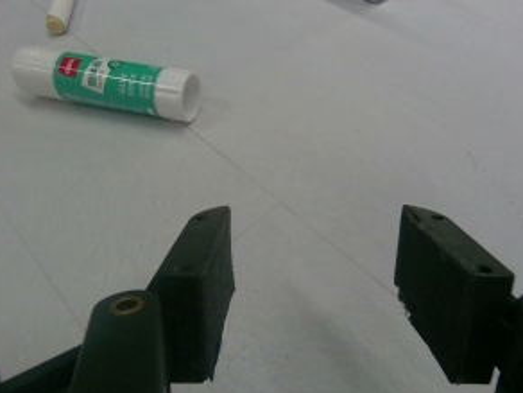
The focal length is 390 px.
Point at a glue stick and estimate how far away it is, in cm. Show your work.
Location: (81, 78)
Endpoints: (13, 65), (198, 98)
Size in pixels = sqrt((198 - 13)**2 + (98 - 65)**2) = 188 px
True size ~ 9.8 cm
Depth = focal length * true size / size in pixels = 390 * 9.8 / 188 = 20.3 cm
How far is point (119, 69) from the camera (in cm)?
19.2
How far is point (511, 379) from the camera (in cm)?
6.7
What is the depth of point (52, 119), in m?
0.208
